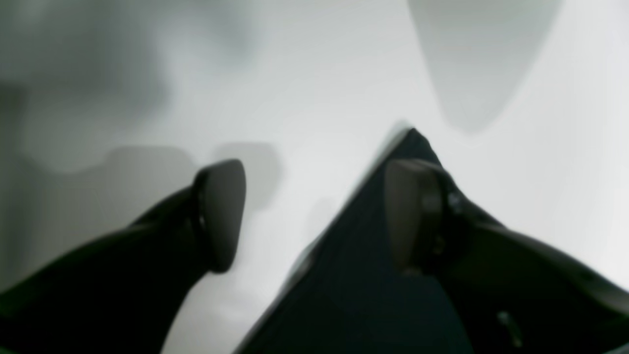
Tell me the distance from the camera to point column 270, row 169.
(1) 26 cm (2) 18 cm
2

How far into the scene is point column 339, row 334, counting from the camera?
(1) 13 cm (2) 9 cm (3) 7 cm (4) 19 cm
4

Determine the distance from point column 270, row 169 to point column 106, row 216.
(1) 9 cm (2) 17 cm
1

Can you tell how far point column 106, row 216 is from the camera?
(1) 14 cm (2) 2 cm (3) 8 cm (4) 4 cm
1

What is the depth value of point column 289, row 168?
(1) 18 cm (2) 39 cm
1

How far into the scene is point column 118, row 121, counting from the camera?
(1) 14 cm (2) 21 cm (3) 30 cm (4) 44 cm
1

Report the depth value at point column 144, row 130.
(1) 28 cm (2) 8 cm (3) 15 cm
3

